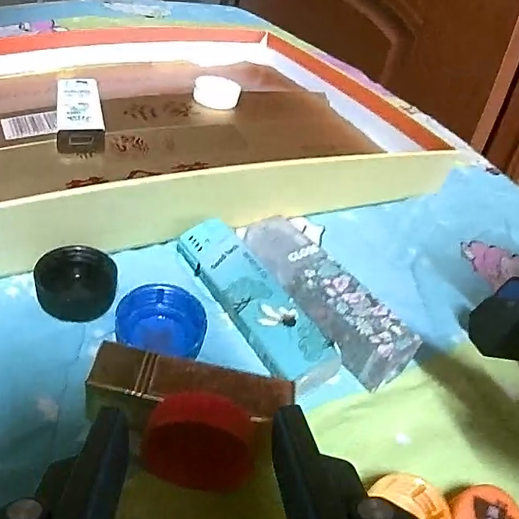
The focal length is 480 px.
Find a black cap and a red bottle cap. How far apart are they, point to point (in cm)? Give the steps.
Black cap: at (76, 280), depth ≈ 16.3 cm
Red bottle cap: at (198, 441), depth ≈ 11.5 cm
Gap in the image plane ≈ 6.0 cm
Depth gap = 16.3 - 11.5 = 4.8 cm
Straight-line distance = √(gap in the image plane² + depth gap²) = √(6.0² + 4.8²) = 7.7 cm
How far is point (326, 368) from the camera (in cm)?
15.5
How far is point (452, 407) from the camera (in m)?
0.158
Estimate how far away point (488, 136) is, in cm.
61.3
